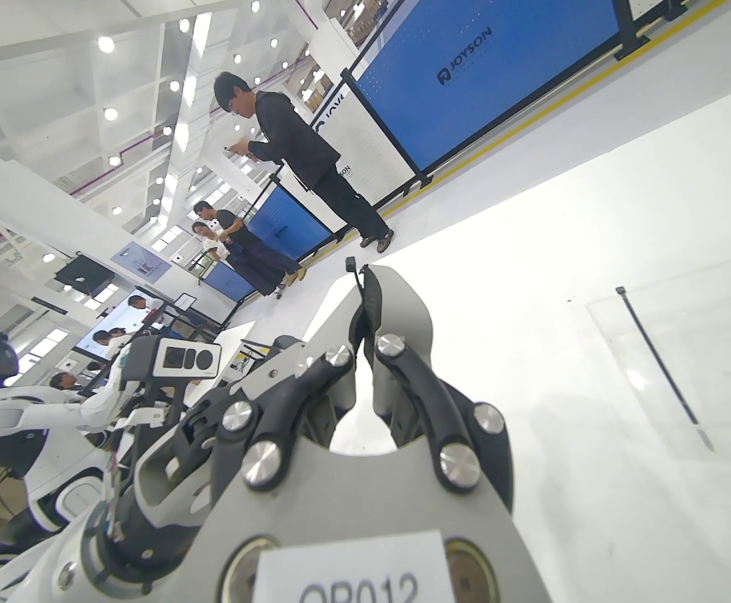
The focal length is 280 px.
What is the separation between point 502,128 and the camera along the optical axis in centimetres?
197.8

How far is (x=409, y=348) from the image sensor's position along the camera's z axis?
85 millimetres

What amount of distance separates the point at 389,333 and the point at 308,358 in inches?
1.17

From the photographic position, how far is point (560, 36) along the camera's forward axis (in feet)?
5.04

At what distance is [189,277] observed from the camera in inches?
168.22

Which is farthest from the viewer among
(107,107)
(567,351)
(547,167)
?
(107,107)

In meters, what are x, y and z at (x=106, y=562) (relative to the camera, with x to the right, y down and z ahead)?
(-0.160, 0.164, 0.149)

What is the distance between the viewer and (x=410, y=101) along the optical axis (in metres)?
2.01

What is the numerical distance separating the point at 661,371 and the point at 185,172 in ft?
20.36

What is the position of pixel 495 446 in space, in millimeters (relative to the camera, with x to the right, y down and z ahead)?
(31, 39, 64)

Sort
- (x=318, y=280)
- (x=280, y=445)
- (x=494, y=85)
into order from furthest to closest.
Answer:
(x=318, y=280), (x=494, y=85), (x=280, y=445)

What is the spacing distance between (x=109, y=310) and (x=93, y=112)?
2863 mm

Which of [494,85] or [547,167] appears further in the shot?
[494,85]

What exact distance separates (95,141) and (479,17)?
536.0 cm

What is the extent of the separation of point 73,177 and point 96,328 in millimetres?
2397

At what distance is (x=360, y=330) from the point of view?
11.0 cm

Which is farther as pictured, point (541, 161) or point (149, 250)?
point (149, 250)

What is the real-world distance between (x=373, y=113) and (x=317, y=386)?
2.56 m

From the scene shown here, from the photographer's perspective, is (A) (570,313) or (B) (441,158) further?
(B) (441,158)

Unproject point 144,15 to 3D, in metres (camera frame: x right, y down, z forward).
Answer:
(-2.793, -3.377, 3.069)

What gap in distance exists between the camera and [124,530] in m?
0.15

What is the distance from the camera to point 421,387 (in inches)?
2.90

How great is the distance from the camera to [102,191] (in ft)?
13.26
